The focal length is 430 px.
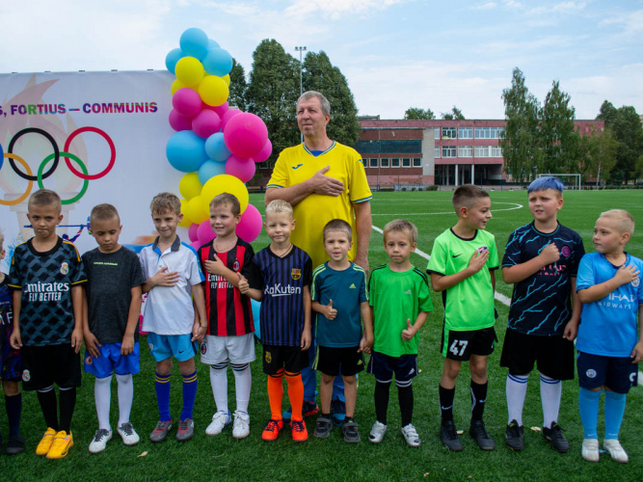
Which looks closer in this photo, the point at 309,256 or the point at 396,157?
the point at 309,256

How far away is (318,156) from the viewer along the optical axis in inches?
121

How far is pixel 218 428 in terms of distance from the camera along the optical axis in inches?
116

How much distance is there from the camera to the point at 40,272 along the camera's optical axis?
2683 millimetres

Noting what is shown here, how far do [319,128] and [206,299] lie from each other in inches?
56.7

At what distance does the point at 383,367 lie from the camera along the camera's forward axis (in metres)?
2.84

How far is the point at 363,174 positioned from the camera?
10.4 feet

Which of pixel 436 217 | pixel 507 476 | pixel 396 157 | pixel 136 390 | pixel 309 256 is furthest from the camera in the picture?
pixel 396 157

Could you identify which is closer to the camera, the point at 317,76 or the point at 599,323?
the point at 599,323

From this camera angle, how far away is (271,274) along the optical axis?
2890 millimetres

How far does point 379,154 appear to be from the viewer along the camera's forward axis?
6169 centimetres

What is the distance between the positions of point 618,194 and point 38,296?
42.1m

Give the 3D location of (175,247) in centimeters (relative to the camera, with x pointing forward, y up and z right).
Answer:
(300, -4, -102)

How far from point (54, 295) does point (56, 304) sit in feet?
0.18

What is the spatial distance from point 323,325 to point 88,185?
3655mm

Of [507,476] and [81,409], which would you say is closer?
[507,476]

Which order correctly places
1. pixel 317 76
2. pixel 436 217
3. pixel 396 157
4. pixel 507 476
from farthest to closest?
pixel 396 157, pixel 317 76, pixel 436 217, pixel 507 476

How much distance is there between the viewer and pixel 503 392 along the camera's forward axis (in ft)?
11.4

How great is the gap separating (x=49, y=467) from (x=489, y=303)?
9.46 feet

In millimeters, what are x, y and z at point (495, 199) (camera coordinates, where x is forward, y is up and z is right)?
(28895, 2775, 11533)

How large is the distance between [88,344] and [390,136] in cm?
6173

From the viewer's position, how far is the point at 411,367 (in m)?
2.82

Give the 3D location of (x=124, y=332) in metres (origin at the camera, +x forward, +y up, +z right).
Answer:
(2.86, -0.61, -1.31)
